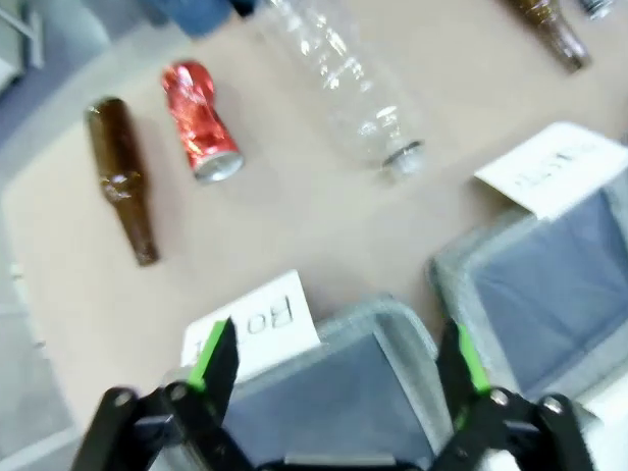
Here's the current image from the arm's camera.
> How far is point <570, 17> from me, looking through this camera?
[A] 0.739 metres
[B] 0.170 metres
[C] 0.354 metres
[C]
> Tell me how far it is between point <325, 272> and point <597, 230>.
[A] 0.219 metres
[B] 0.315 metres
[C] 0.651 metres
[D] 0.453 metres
[B]
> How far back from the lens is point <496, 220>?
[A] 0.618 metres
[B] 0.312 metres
[B]
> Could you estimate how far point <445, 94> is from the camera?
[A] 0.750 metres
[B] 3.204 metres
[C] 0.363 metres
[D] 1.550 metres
[C]
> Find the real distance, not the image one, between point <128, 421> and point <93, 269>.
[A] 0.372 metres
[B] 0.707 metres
[A]
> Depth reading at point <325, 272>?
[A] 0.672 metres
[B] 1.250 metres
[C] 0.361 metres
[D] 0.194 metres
[C]
